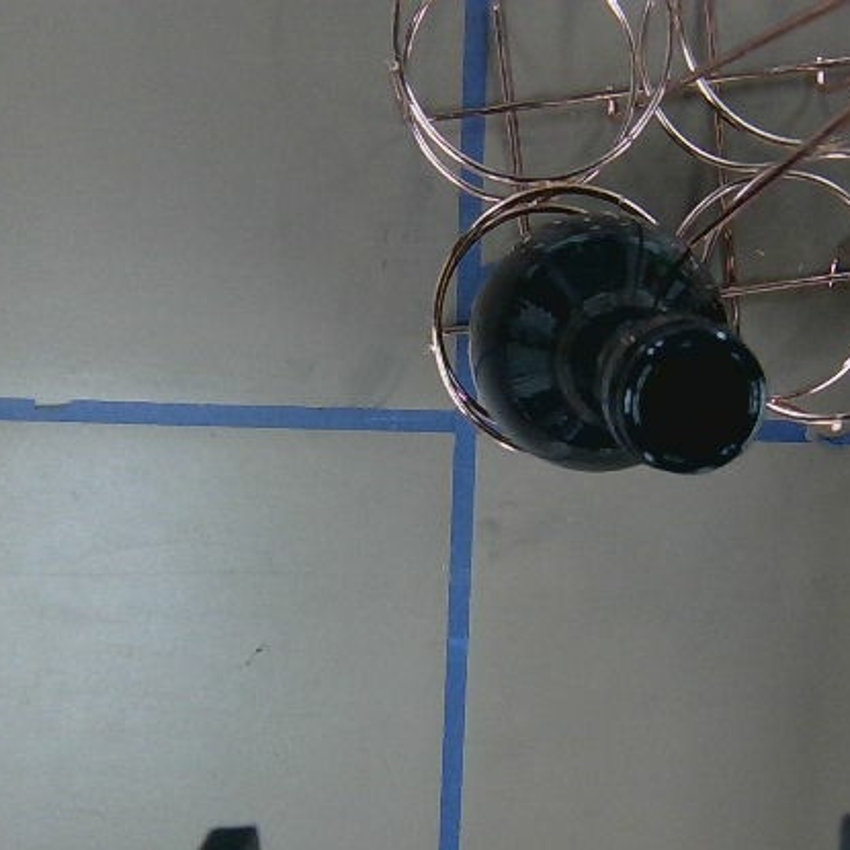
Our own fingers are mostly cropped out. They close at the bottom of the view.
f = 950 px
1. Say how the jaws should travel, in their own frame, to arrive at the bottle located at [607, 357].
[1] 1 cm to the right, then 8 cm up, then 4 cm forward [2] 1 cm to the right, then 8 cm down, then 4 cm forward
1
